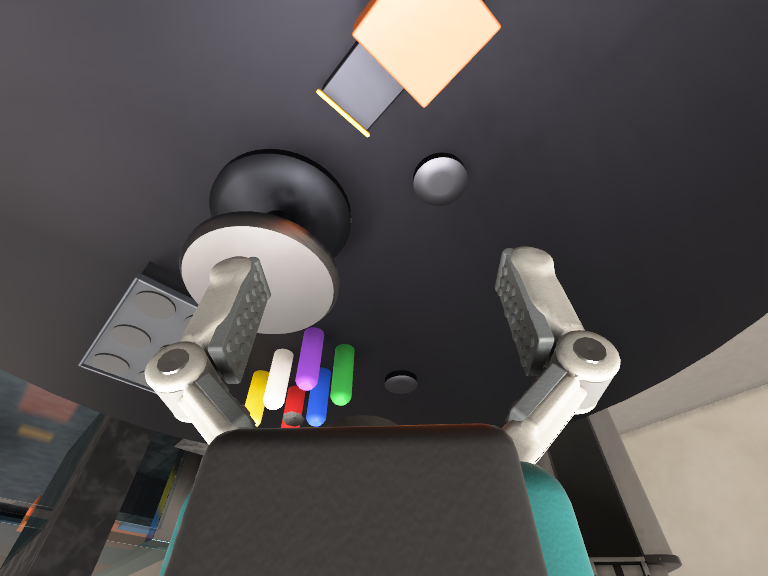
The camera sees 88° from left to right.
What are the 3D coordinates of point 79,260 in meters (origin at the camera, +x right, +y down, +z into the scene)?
(-0.356, -0.032, 0.462)

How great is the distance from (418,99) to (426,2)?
5.8cm

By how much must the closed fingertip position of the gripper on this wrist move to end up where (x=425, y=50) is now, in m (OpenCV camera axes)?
(0.029, -0.154, 0.146)

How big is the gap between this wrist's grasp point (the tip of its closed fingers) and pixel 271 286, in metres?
0.237

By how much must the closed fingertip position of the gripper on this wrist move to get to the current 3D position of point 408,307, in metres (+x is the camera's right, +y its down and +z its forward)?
(0.033, 0.031, 0.398)

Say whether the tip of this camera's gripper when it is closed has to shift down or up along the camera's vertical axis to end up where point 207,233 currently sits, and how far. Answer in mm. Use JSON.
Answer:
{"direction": "up", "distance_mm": 36}

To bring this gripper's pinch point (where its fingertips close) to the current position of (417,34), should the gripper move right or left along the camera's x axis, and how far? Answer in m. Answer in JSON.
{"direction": "right", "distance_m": 0.023}

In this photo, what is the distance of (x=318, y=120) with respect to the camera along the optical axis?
0.350 metres

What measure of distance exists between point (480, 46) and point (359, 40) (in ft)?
0.265

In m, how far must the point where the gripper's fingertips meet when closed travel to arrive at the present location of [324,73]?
0.270

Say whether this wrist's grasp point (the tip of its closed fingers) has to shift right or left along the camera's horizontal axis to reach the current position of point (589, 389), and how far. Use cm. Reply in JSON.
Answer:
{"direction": "right", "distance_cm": 4.5}

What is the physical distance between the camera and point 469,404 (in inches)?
27.16

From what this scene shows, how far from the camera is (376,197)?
40.4cm

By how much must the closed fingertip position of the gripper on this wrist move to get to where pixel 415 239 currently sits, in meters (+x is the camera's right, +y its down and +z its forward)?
(0.036, -0.049, 0.321)

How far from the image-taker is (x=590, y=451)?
1014 millimetres

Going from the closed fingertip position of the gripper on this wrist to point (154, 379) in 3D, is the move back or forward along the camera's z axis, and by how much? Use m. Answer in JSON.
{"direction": "back", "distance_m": 0.035}

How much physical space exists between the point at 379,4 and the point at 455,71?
0.065m

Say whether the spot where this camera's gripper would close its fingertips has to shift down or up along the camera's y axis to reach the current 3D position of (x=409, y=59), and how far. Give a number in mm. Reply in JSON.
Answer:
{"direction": "up", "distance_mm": 150}

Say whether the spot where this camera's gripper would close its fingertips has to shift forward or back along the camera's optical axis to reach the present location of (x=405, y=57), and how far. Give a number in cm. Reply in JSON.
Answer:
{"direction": "forward", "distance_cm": 14.8}

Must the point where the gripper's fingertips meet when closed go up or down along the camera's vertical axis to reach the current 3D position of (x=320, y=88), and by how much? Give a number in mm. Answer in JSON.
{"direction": "up", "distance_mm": 162}
